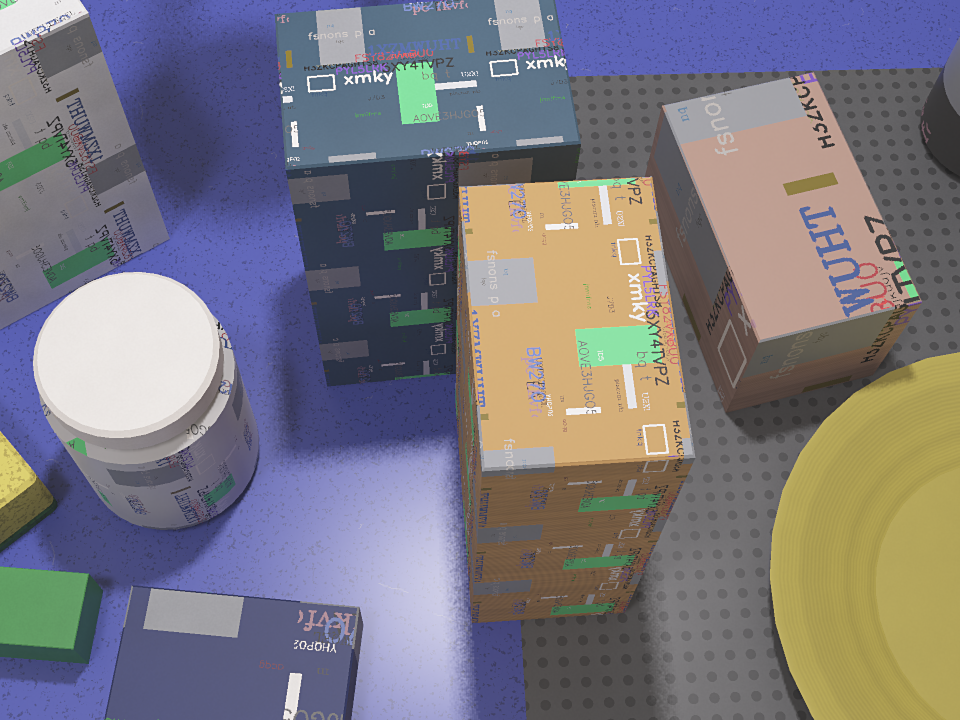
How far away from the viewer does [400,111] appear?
0.449m

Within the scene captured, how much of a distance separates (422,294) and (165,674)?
17.4 cm

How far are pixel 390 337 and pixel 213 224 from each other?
124 mm

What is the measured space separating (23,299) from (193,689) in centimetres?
19.6

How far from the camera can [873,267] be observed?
0.544 meters

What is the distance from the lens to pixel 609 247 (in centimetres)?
42.5

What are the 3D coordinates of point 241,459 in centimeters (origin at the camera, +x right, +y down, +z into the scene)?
(-9.6, 4.0, 54.6)

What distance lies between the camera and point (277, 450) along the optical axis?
22.87 inches

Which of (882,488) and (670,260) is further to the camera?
(670,260)

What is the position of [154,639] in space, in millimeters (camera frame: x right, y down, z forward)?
(-124, 106, 516)

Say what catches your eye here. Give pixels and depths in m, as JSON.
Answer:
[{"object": "box", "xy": [775, 242], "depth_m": 0.548}]

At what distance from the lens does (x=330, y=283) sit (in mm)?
510

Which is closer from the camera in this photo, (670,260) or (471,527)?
(471,527)

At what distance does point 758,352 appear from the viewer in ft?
1.766

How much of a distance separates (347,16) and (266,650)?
0.775ft

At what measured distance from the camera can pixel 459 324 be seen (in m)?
0.495

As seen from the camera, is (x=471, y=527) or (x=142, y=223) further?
(x=142, y=223)

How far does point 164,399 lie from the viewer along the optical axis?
0.480m
